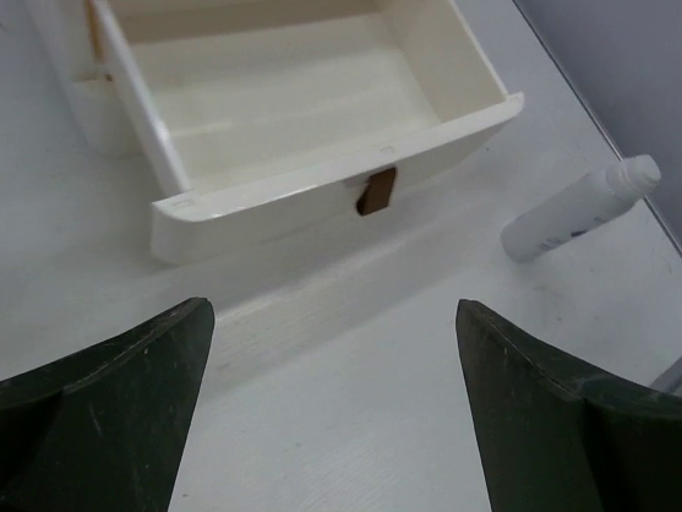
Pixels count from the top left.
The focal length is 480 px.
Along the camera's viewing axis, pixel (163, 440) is 11.5 cm out.
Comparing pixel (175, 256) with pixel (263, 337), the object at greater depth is pixel (263, 337).
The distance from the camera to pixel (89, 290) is 33.9 cm.
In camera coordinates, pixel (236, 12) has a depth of 35.2 cm.
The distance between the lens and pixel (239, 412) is 34.5 cm.
